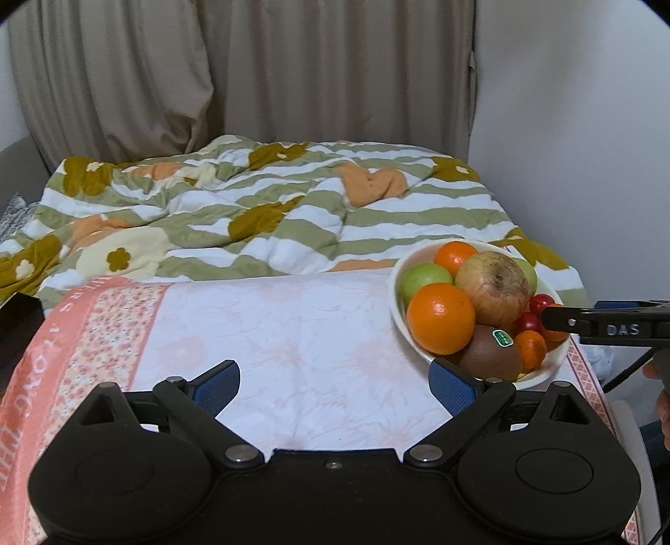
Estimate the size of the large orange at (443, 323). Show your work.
Real size ≈ 5.9 cm
Endpoints: (425, 285), (457, 351)
Size in the image = √((457 − 425)² + (351 − 285)²) = 73 px
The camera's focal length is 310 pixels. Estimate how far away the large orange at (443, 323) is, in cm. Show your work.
Distance from the camera = focal length × real size / size in the image = 310 × 5.9 / 73 = 25.1 cm
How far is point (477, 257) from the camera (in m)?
0.26
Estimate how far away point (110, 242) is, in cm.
65.4
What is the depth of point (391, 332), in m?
0.30
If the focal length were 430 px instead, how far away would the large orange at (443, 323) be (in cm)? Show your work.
Distance from the camera = focal length × real size / size in the image = 430 × 5.9 / 73 = 34.8 cm
